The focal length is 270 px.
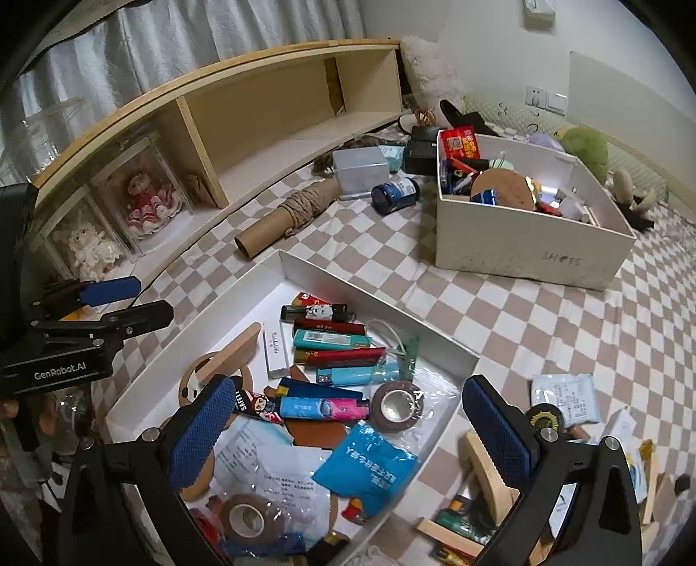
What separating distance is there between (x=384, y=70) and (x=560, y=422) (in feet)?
3.31

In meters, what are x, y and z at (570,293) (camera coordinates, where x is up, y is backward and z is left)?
(0.010, -0.302, -0.327)

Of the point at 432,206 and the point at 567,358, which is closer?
the point at 567,358

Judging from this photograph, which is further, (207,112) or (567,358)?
(207,112)

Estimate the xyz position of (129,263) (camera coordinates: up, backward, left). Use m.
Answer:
(0.076, -0.421, 0.463)

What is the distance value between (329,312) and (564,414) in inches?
11.35

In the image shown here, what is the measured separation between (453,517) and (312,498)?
12.3cm

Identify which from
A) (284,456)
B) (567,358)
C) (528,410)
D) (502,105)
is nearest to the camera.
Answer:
(284,456)

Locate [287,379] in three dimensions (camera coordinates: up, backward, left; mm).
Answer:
(-80, -256, 62)

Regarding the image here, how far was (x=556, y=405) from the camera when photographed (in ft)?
0.68

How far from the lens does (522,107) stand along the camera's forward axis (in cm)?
63.8

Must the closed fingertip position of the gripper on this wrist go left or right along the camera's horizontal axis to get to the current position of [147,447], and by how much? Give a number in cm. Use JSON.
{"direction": "left", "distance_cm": 6.3}

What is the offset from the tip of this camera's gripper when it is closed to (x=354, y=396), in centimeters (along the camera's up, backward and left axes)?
(-5.4, -11.3, -0.3)

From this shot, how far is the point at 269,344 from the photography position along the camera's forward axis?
0.28 metres

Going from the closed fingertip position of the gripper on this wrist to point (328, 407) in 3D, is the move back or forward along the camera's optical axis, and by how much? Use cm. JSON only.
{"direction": "forward", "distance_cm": 9.3}

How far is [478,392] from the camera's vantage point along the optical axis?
93 millimetres

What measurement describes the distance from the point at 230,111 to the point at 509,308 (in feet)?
2.62

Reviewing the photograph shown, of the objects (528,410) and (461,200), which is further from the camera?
(461,200)

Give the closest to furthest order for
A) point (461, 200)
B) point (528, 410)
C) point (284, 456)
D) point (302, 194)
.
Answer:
point (284, 456) < point (528, 410) < point (461, 200) < point (302, 194)

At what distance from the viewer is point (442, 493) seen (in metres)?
0.19

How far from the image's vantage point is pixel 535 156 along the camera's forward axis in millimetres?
381

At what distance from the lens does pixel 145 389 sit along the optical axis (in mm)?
234

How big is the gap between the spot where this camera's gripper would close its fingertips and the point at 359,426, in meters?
0.11

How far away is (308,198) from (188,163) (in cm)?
26.2

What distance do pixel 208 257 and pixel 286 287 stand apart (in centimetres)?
18.0

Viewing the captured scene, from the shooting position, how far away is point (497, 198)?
324 mm

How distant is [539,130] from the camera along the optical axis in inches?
24.70
